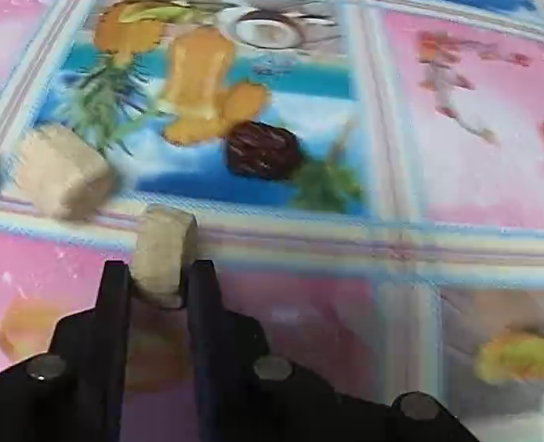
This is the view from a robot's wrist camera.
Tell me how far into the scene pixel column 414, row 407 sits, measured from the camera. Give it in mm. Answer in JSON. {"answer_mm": 70}
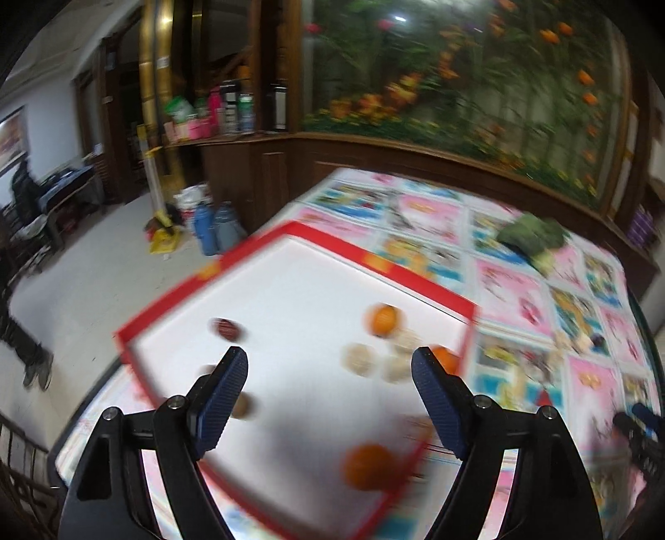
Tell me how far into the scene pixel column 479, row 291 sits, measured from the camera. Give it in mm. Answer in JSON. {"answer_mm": 284}
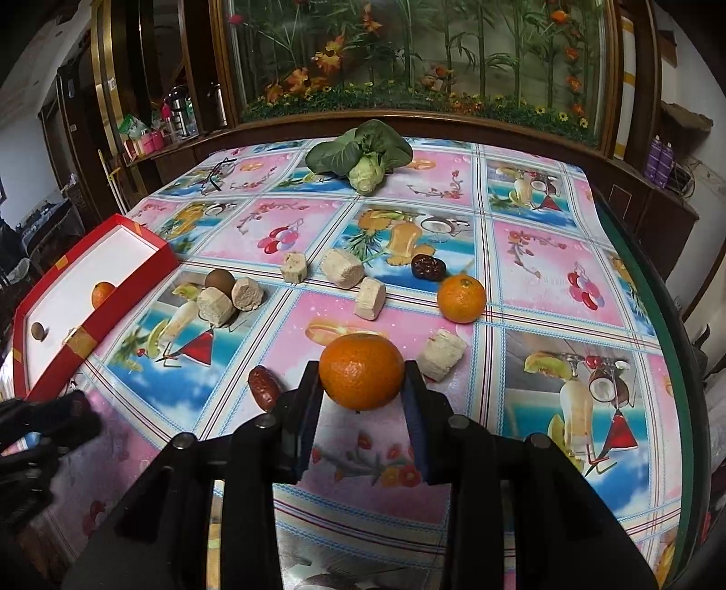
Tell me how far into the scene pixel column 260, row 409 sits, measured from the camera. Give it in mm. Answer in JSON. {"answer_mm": 138}
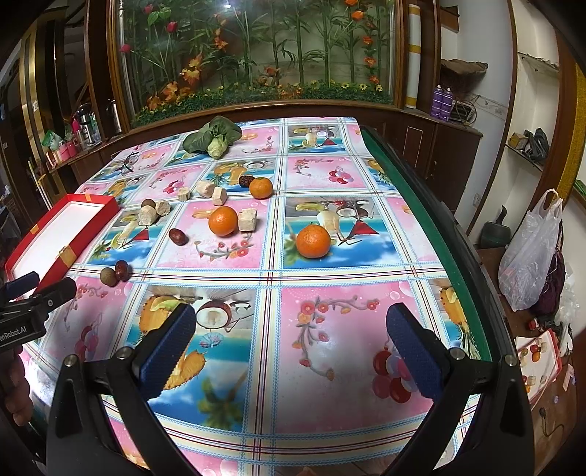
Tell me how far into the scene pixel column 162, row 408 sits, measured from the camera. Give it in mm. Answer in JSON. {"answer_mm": 111}
